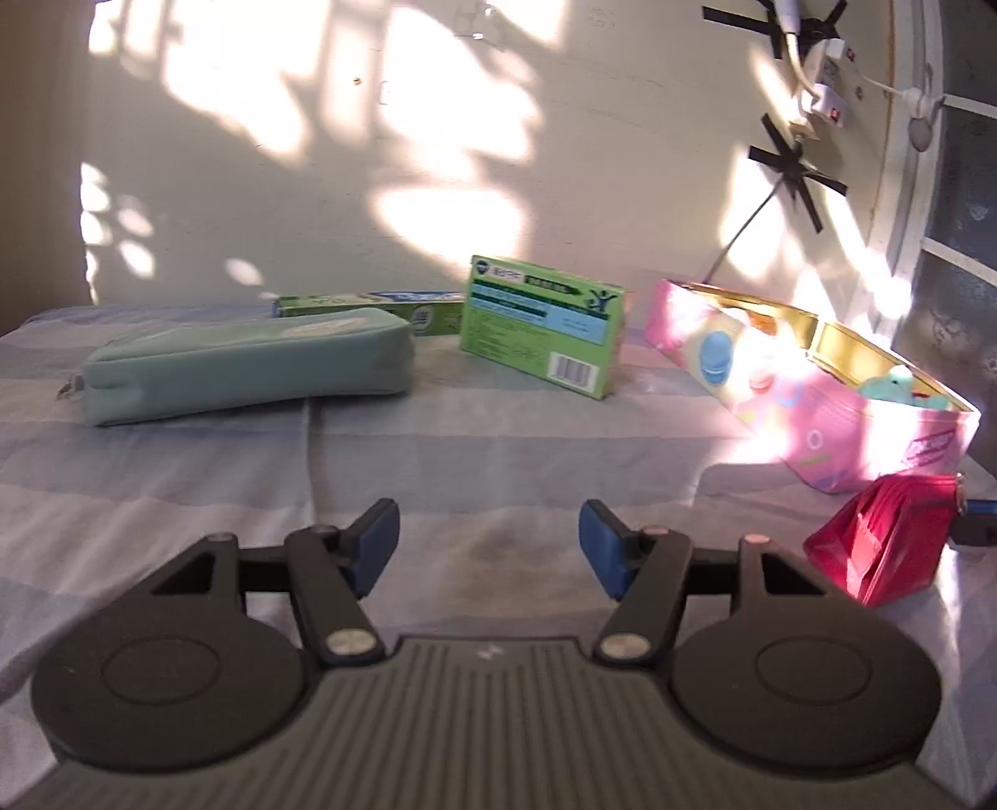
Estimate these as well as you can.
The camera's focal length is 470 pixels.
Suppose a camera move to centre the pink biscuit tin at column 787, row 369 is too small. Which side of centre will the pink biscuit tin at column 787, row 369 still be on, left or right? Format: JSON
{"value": "right"}
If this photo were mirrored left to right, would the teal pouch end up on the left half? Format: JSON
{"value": "no"}
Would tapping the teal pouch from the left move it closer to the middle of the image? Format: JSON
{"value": "yes"}
